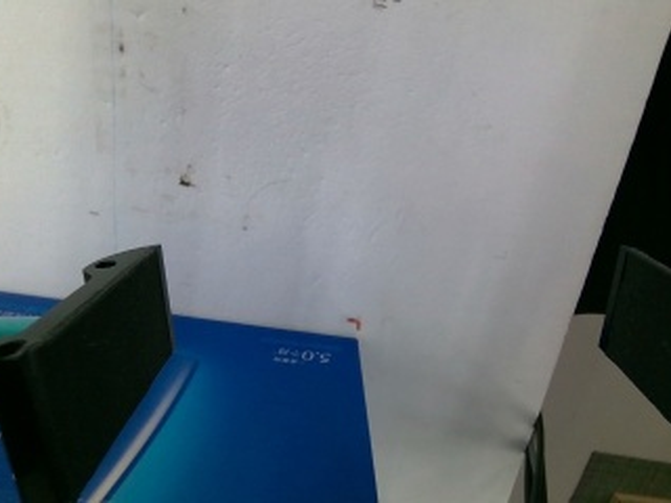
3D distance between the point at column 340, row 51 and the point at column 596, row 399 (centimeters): 119.3
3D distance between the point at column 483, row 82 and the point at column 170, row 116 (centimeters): 17.4
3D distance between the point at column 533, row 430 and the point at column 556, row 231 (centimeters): 15.4
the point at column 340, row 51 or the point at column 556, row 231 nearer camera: point at column 340, row 51
